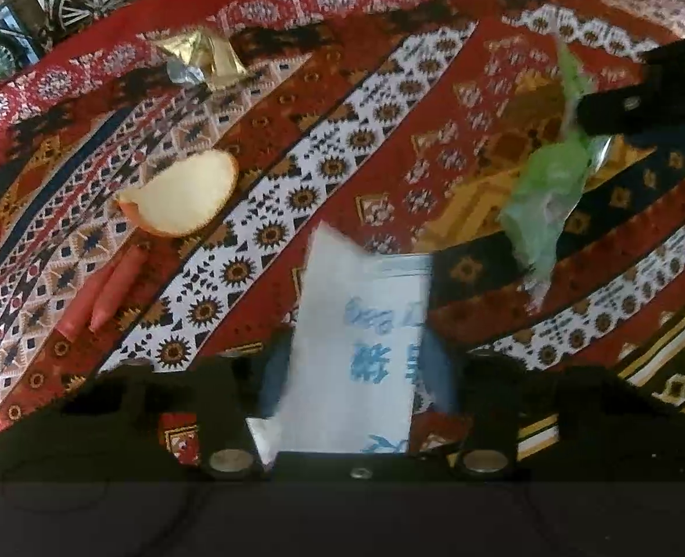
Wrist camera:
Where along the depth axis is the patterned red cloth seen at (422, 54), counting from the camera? 9 inches.
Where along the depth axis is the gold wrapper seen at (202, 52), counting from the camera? 9 inches.
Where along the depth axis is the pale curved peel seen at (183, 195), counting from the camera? 8 inches.
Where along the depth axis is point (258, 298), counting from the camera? 7 inches.
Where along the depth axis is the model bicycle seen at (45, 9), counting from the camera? 9 inches.
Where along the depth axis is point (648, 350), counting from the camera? 7 inches.
